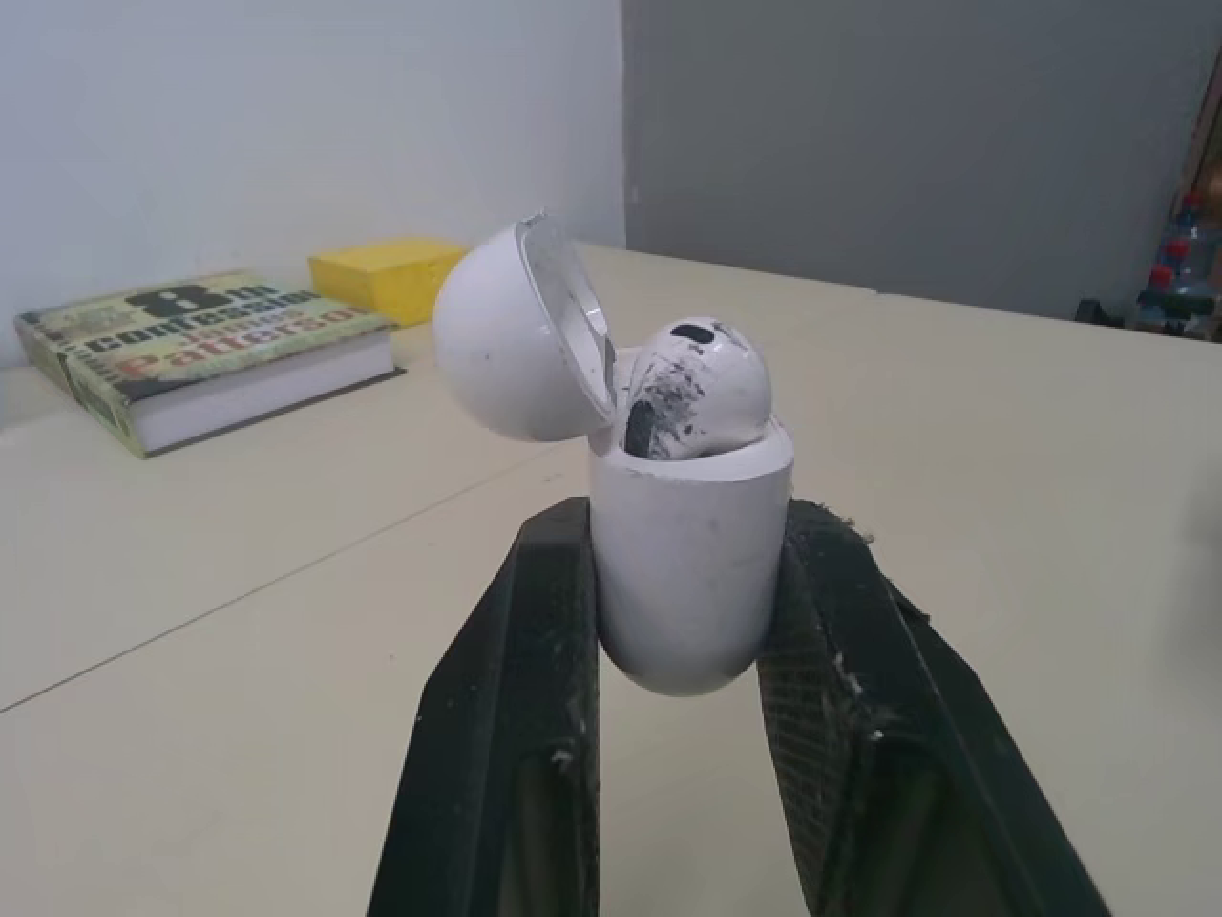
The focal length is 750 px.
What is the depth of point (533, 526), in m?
0.079
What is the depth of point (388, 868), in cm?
5.2
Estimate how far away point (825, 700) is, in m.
0.063
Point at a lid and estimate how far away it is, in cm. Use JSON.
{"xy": [520, 325], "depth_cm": 6.4}
